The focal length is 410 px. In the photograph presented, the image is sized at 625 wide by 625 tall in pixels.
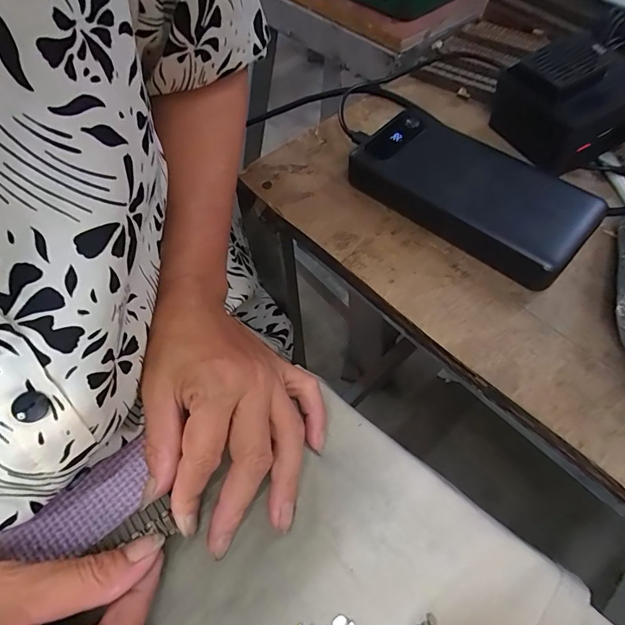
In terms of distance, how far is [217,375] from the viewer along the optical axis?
7.77 inches

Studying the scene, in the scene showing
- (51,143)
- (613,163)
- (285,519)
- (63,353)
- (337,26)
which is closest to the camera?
(51,143)

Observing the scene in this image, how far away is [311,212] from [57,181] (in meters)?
0.173

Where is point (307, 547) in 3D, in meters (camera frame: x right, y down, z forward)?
(-0.002, 0.118, 0.205)

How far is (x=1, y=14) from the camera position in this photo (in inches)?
4.86

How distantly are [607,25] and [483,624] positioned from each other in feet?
1.632

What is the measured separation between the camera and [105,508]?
0.220m

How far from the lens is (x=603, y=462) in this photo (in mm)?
197

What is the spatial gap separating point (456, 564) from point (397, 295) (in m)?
0.144

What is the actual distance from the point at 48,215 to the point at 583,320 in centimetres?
27.2

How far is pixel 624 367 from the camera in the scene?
0.719ft

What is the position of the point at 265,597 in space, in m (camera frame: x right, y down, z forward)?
(-0.023, 0.135, 0.195)

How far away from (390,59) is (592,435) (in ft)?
1.598

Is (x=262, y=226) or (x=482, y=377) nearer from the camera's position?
(x=482, y=377)

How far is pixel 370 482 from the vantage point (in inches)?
8.74

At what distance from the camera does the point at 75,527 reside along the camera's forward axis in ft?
0.707

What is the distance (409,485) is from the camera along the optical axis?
0.224 meters

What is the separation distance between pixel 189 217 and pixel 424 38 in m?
0.440

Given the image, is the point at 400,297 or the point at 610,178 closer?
the point at 400,297

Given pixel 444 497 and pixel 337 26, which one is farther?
pixel 337 26

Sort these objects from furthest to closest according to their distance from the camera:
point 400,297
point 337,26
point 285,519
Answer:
point 337,26, point 400,297, point 285,519

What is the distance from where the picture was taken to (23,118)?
5.39 inches

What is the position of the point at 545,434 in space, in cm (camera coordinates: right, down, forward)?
(11.9, 6.2, 21.0)
